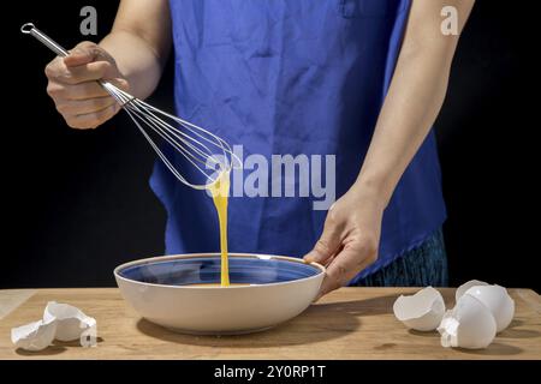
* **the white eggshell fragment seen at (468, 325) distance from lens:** 110.7 cm
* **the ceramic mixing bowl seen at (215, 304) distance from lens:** 109.8 cm
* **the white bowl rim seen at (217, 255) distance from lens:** 126.0 cm
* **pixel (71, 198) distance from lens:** 184.1 cm
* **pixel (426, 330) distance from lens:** 116.7 cm
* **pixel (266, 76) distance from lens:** 144.5 cm
